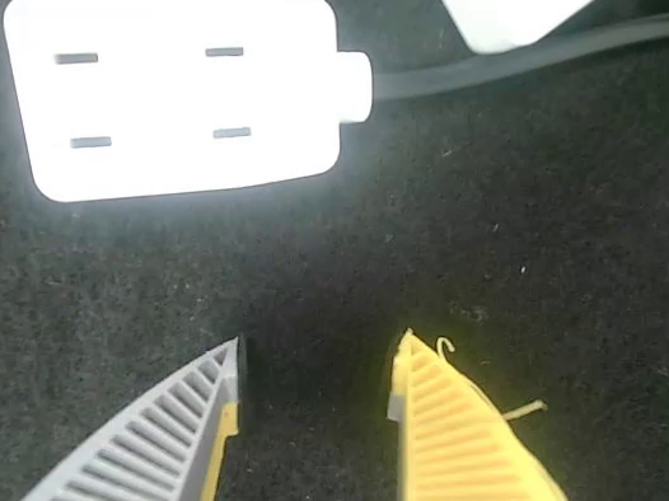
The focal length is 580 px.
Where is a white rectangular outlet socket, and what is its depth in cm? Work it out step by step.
Position in the image: (181, 87)
Edges: (18, 100), (370, 73)
Size in pixels = sqrt((370 - 18)^2 + (100 - 73)^2) = 353 px
True size ≈ 5.5 cm
Depth = focal length * true size / size in pixels = 580 * 5.5 / 353 = 9.0 cm
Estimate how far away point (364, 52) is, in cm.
10.5
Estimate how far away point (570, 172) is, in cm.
11.5
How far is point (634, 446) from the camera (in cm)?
13.5
